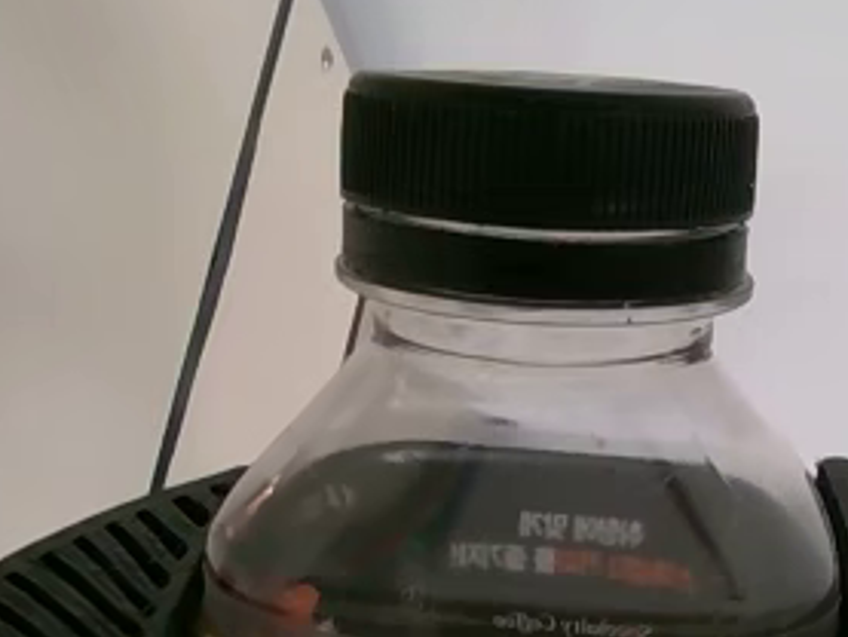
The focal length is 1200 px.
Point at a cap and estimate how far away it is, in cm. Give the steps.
Location: (534, 188)
Edge pixels: (541, 302), (553, 76)
Apparent size = sqrt((553 - 541)**2 + (302 - 76)**2) = 226 px
Actual size ~ 1.8 cm
Depth = focal length * actual size / apparent size = 1200 * 1.8 / 226 = 9.6 cm
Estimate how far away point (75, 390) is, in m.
0.535
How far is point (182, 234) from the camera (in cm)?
59.7
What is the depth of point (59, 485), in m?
0.539
